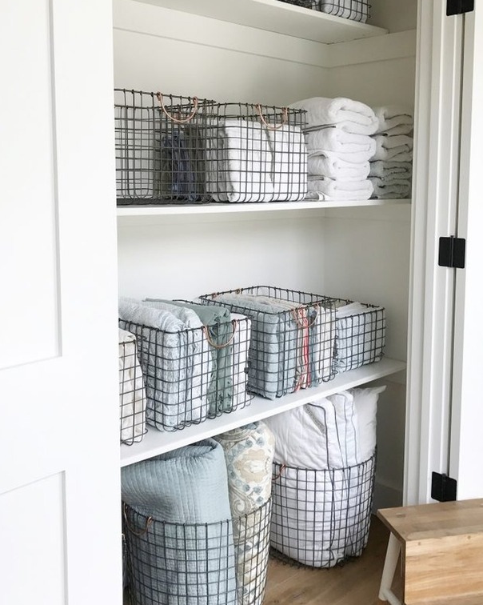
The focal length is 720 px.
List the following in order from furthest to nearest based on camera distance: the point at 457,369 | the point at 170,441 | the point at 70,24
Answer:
the point at 457,369 → the point at 170,441 → the point at 70,24

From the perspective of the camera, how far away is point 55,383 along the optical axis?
1.23m

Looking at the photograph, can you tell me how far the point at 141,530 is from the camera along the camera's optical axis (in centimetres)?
194

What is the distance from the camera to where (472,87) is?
196 centimetres

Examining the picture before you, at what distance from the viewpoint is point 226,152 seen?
6.31ft

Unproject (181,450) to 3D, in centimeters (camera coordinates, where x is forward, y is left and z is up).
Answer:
(196, 16, -40)

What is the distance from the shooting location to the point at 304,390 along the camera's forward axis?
2219 millimetres

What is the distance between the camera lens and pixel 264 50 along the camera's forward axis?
7.84ft

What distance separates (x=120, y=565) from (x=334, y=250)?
163cm

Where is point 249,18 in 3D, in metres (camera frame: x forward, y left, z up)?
(2.20, -0.03, 0.88)

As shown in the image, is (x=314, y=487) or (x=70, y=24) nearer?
(x=70, y=24)

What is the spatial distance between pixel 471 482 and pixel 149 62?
158 cm

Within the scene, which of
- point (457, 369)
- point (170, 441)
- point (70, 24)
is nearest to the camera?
point (70, 24)

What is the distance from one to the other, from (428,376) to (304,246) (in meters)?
0.77

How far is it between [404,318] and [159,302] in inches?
36.5

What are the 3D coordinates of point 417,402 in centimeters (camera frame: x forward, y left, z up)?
(220, -54, -30)

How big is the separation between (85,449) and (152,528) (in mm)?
724

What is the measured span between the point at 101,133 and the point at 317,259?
1629mm

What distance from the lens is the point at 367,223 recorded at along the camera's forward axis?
8.57ft

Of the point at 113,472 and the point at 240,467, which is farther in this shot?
the point at 240,467

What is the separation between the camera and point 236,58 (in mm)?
2335

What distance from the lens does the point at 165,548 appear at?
192cm

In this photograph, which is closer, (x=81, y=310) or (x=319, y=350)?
(x=81, y=310)
